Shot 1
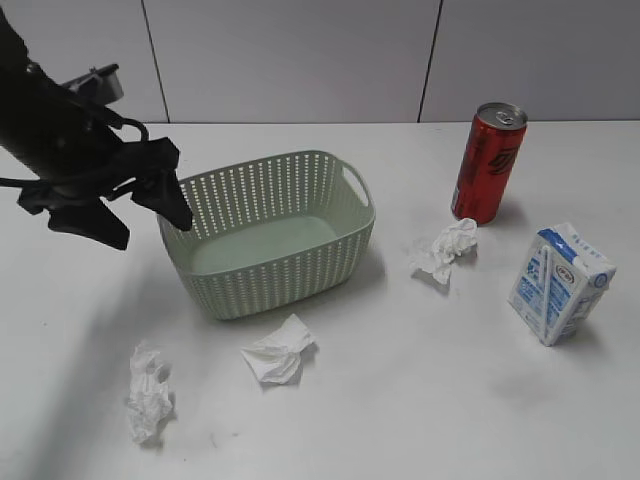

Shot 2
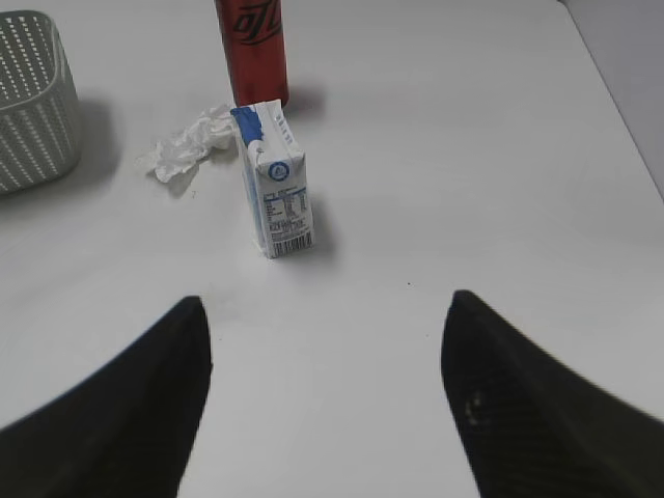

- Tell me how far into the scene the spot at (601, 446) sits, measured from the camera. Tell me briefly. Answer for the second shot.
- Looks like 6.3cm.
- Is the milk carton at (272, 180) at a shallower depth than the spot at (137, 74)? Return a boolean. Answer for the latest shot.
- true
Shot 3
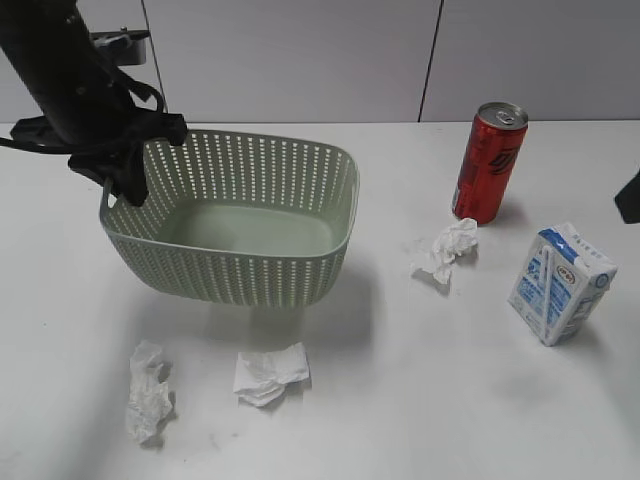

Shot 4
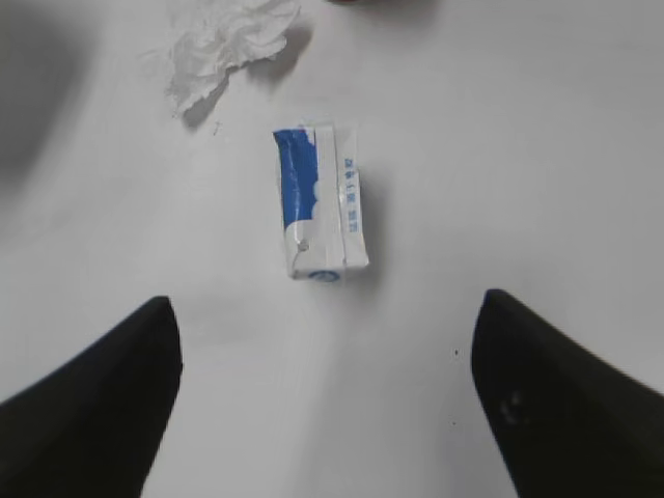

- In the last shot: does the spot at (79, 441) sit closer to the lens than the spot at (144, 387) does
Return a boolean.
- true
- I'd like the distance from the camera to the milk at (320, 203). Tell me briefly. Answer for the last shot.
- Somewhere near 21.2cm.
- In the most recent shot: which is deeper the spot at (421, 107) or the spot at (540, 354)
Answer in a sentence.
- That's the spot at (421, 107).
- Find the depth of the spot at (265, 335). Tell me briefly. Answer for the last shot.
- Around 30.7cm.
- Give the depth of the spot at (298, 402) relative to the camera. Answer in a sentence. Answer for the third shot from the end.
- I'd say 32.8cm.
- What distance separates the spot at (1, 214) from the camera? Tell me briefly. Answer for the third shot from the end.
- Maybe 42.9cm.
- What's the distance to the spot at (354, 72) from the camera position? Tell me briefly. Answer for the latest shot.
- 31.9cm from the camera.
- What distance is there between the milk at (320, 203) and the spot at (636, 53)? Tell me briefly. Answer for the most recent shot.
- Around 24.8cm.
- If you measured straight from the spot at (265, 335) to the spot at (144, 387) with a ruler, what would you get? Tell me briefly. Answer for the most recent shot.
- Looks like 20.9cm.
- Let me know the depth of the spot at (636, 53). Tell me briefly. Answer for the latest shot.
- 32.4cm or so.
